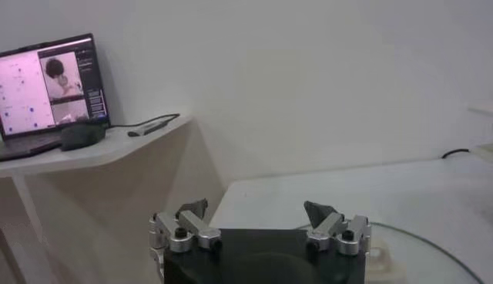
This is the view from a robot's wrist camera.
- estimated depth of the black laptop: 0.696m
